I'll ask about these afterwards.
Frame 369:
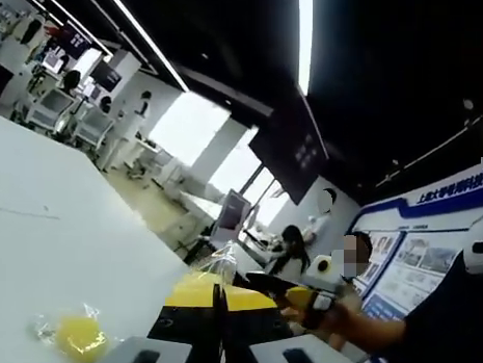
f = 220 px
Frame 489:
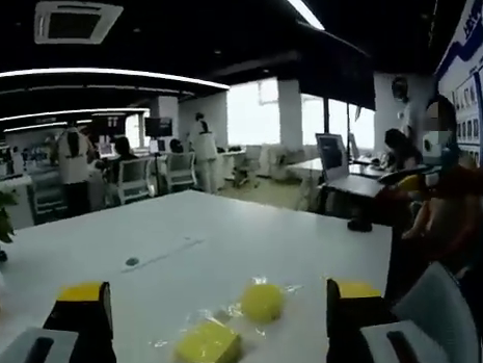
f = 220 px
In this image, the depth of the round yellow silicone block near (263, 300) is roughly 0.36 m.
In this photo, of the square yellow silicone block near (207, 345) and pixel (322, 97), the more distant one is pixel (322, 97).
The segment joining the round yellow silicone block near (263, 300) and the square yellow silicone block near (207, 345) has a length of 0.14 m.
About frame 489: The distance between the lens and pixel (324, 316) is 0.34 m.
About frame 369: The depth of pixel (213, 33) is 2.84 m.
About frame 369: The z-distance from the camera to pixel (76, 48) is 1.98 m.
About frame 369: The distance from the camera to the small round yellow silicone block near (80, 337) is 0.19 m.
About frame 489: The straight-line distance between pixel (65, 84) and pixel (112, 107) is 2.02 m.
